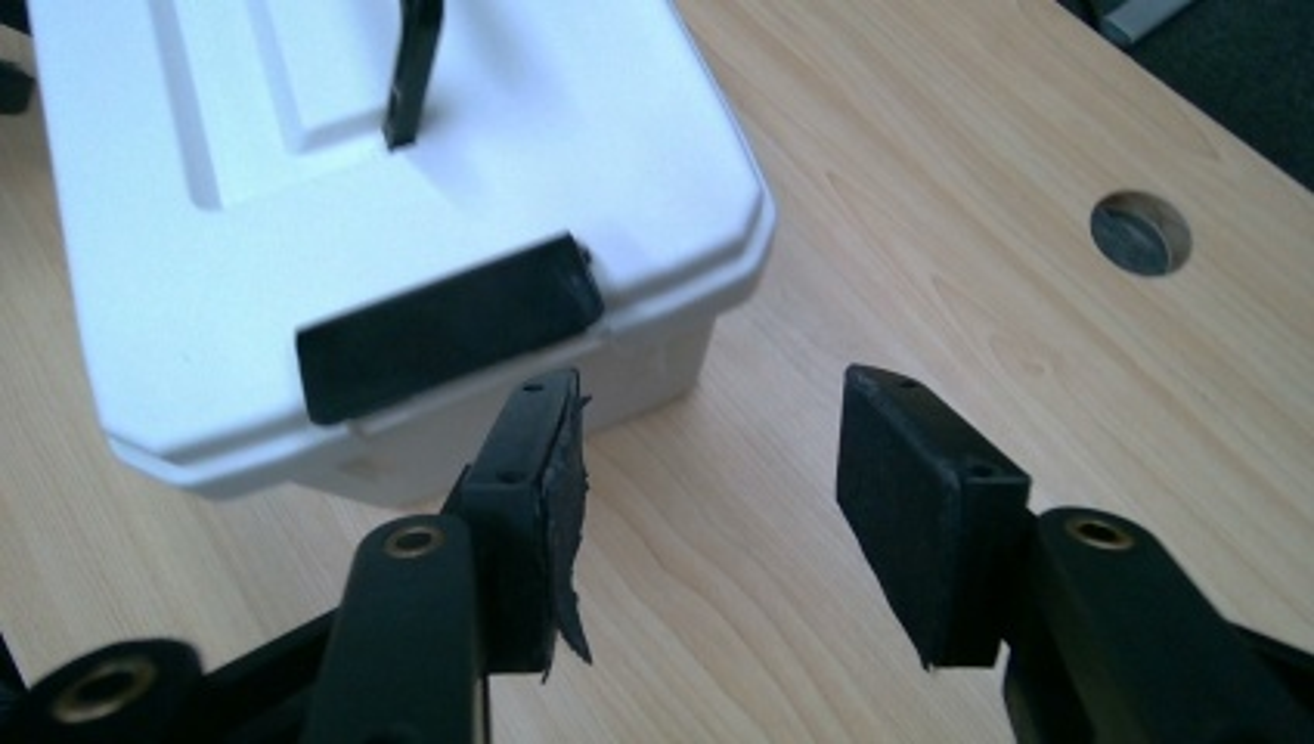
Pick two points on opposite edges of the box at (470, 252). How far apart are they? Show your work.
Actual size ≈ 18.4 cm
Edge pixels: (69, 252), (767, 252)
Size in pixels = 767 - 69 = 698 px
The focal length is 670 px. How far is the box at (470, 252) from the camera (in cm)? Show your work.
Distance = focal length * actual size / size in pixels = 670 * 18.4 / 698 = 17.7 cm
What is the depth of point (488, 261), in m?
0.163
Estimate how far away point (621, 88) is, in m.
0.188
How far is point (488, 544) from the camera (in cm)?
7.4
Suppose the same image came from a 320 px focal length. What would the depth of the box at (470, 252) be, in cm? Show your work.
Distance = focal length * actual size / size in pixels = 320 * 18.4 / 698 = 8.4 cm
